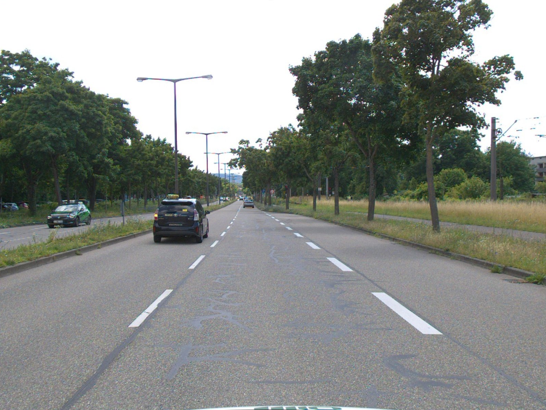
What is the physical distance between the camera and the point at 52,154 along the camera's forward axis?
4674 centimetres

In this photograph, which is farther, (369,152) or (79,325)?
(369,152)

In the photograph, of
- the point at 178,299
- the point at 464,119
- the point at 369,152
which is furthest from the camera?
the point at 369,152

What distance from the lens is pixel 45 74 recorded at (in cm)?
4993

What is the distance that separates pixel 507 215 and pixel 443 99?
1399 centimetres

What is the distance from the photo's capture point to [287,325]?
22.9 ft

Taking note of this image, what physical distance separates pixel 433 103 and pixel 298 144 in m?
35.1

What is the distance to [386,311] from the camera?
26.2 ft

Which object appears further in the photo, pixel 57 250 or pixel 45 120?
pixel 45 120

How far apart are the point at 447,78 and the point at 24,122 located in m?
35.2

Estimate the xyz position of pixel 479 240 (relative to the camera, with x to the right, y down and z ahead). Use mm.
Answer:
(5977, 988, 16027)

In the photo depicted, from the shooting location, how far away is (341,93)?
120 feet

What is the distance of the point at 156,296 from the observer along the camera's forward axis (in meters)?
8.81

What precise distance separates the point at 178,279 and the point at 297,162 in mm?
55936

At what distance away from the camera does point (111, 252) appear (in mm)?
16016

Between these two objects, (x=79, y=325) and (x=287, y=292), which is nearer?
(x=79, y=325)

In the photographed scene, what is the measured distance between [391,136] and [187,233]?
16963 mm

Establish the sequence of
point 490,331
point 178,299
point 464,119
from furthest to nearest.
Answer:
point 464,119, point 178,299, point 490,331

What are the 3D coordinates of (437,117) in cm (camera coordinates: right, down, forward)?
(605, -306, 2027)

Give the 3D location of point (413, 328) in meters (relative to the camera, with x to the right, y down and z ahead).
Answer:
(1.76, 1.47, 6.91)

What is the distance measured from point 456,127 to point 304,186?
45.6 meters

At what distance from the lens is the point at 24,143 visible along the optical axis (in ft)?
146

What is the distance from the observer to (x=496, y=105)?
1951 cm
